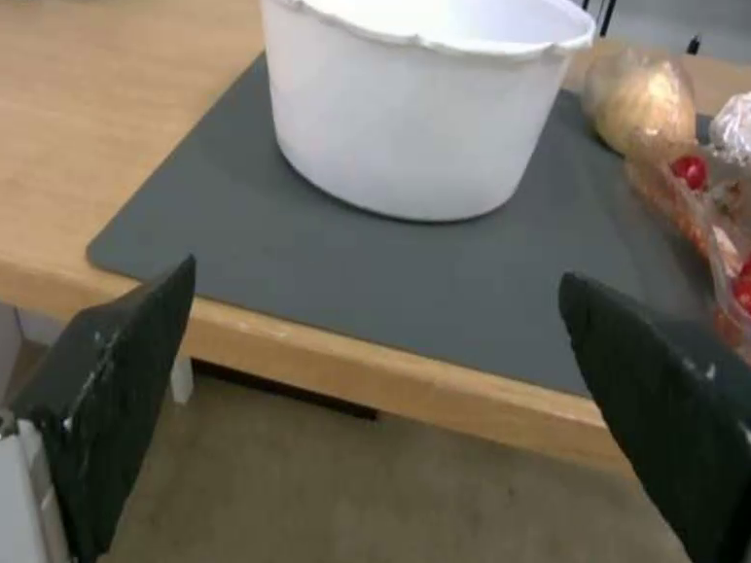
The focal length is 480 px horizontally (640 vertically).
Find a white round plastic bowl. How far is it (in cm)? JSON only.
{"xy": [418, 64], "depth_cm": 24.7}
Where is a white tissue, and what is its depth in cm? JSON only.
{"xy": [743, 125], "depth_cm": 43.6}
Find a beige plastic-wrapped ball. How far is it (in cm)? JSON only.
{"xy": [639, 106], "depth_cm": 40.3}
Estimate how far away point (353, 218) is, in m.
0.306
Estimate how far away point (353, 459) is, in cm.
112.5
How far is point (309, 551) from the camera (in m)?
0.976
